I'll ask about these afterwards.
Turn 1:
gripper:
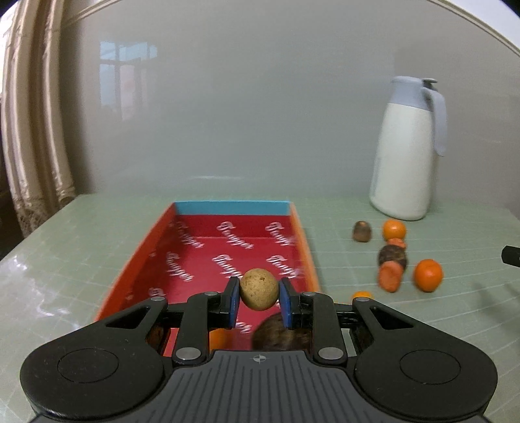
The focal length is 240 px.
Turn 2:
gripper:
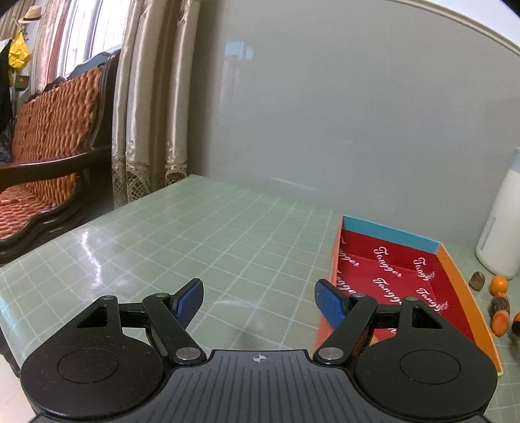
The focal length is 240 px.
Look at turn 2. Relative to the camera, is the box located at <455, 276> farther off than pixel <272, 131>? no
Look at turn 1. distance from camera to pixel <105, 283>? 10.1 inches.
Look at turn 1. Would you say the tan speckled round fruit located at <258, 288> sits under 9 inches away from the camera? yes
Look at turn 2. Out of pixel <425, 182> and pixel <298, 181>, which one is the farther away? Pixel <298, 181> lies farther out.
